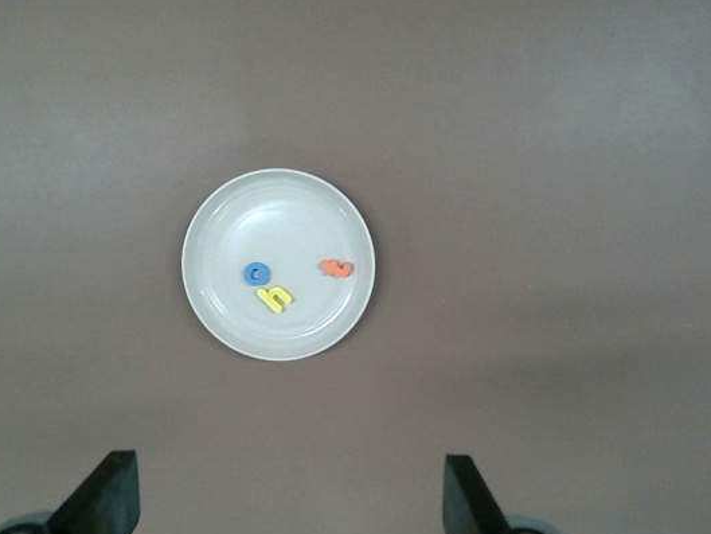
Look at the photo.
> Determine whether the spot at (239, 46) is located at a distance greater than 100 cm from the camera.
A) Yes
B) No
B
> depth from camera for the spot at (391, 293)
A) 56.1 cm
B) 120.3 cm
A
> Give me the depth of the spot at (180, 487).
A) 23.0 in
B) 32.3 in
A
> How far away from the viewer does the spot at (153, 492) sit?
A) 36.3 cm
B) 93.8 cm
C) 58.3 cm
C
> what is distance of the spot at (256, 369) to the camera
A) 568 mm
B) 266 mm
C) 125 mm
A
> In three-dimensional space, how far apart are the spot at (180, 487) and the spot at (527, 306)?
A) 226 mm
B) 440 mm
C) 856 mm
B
